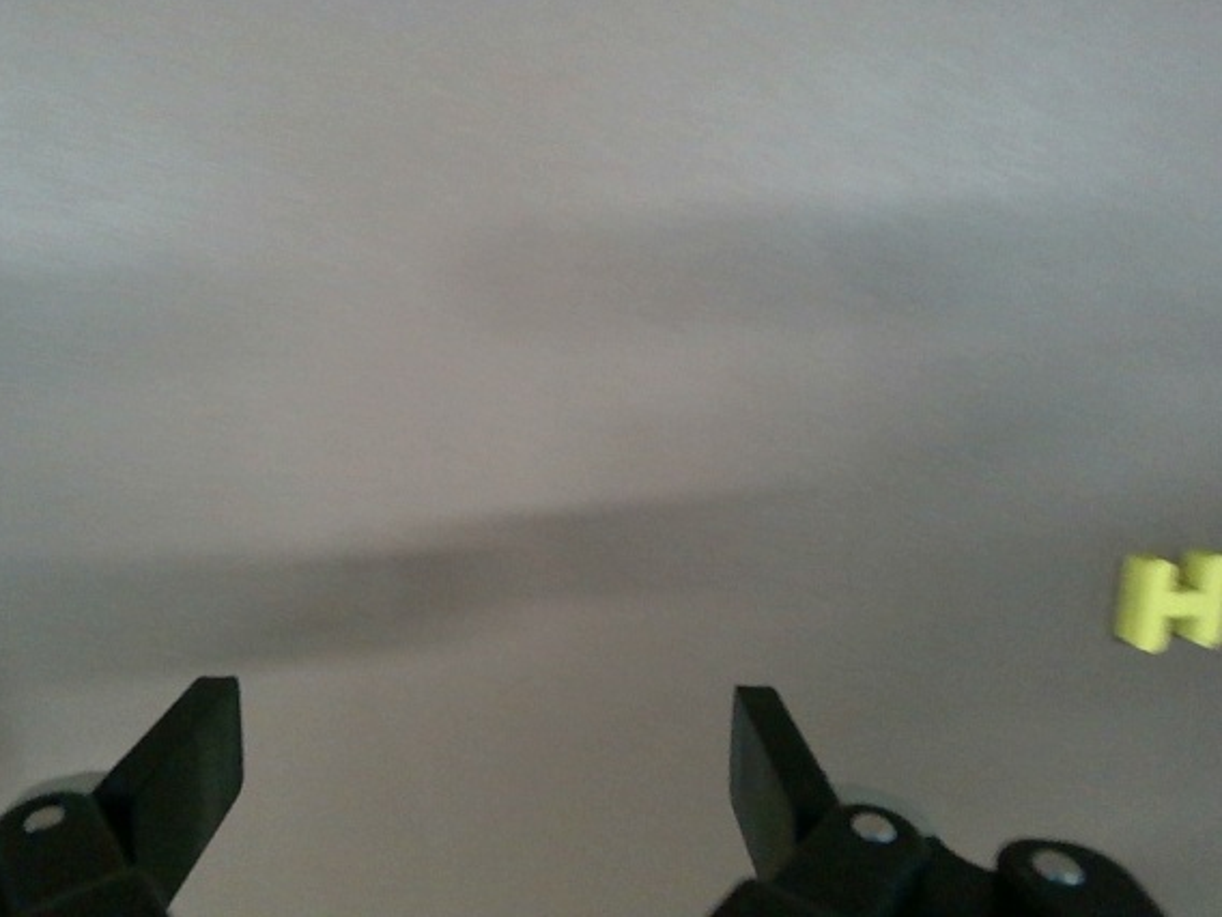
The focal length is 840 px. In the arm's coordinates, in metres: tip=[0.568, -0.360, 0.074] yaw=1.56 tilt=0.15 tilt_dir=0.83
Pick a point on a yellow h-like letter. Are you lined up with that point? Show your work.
Yellow h-like letter: at (1167, 599)
Spot straight below the gripper: (473, 571)
Gap right in the image: about 0.220 m
Gap up in the image: about -0.021 m
Image right, in the arm's axes = (cos(yaw), sin(yaw)) = (cos(1.56), sin(1.56)) = (0.011, 1.000)
Image up, in the arm's axes = (-sin(yaw), cos(yaw)) = (-1.000, 0.011)
Move = gap right * image right + gap up * image up = 0.220 * (0.011, 1.000) + (-0.021) * (-1.000, 0.011) = (0.023, 0.220) m
Target = tip + move = (0.568, -0.360) + (0.023, 0.220) = (0.591, -0.140) m
Distance to move = sqrt(0.023^2 + 0.220^2) = 0.221 m
Lined up (within 0.02 m)? 0.221 >= 0.02, so no
